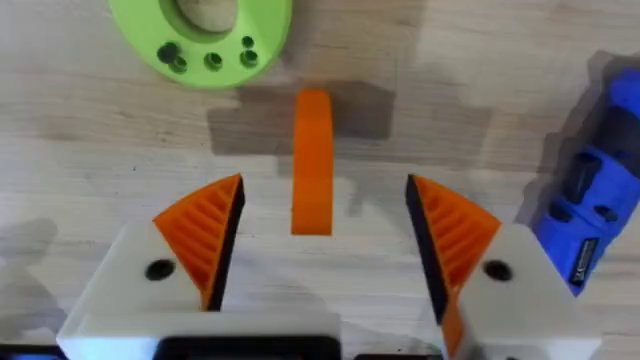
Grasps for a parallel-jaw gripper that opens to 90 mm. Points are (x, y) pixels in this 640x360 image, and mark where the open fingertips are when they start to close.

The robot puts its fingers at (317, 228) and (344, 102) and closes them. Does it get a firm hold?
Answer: Yes

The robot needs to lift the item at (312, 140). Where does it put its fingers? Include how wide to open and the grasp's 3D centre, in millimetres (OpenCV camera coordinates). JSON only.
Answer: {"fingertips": [[270, 163], [352, 167]], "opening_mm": 41, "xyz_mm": [-6, -5, 185]}

